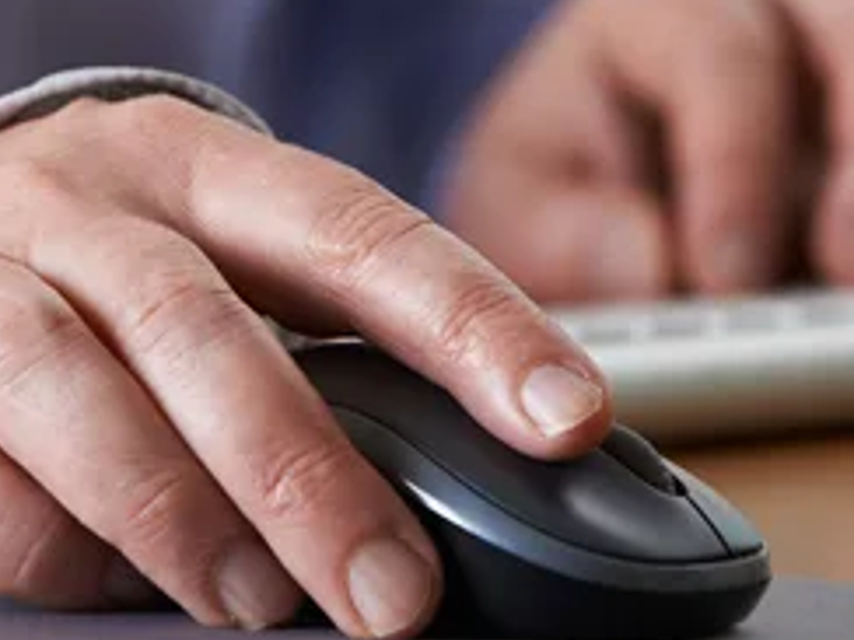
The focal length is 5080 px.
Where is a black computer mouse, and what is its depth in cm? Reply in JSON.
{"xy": [547, 519], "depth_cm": 71.9}
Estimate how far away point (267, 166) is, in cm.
78.1
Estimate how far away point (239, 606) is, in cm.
73.4
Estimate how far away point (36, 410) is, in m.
0.74
